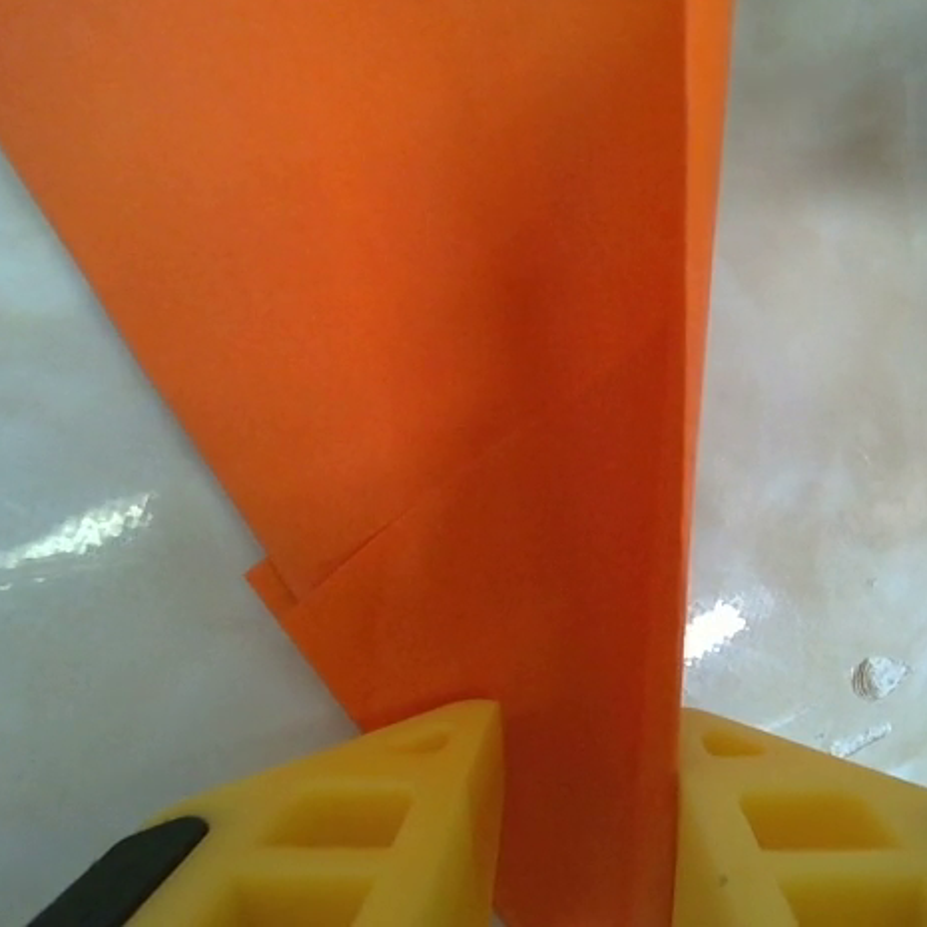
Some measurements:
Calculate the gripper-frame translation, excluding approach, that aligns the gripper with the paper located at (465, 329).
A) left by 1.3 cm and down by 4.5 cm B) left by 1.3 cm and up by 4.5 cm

B)

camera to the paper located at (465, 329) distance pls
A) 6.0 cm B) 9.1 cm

B)

